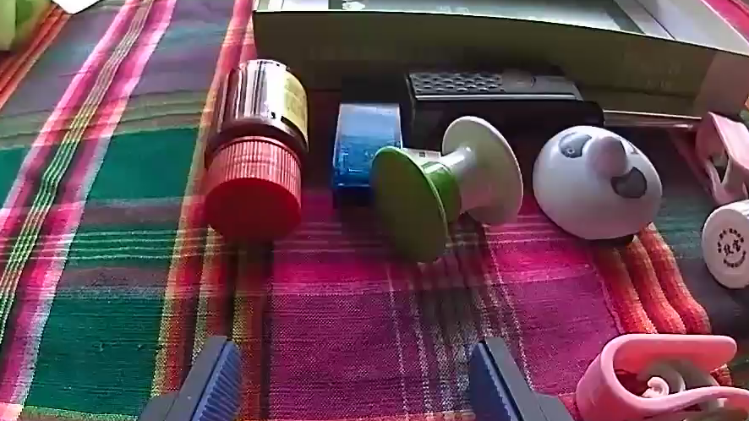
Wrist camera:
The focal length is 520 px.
Packing a shelf left to right in the order shown in the photo, does the red cap @ x=254, y=203 go in before or after the pink plastic clip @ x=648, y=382? before
Scanning this photo from top to bottom, which do you reach first, the pink plastic clip or the red cap @ x=254, y=203? the red cap
Looking through the camera, which side of the pink plastic clip does the red cap @ x=254, y=203 sit on, left or right? left
Which is nearer to bumping into the top border of the picture: the red cap @ x=254, y=203 or the pink plastic clip? the red cap
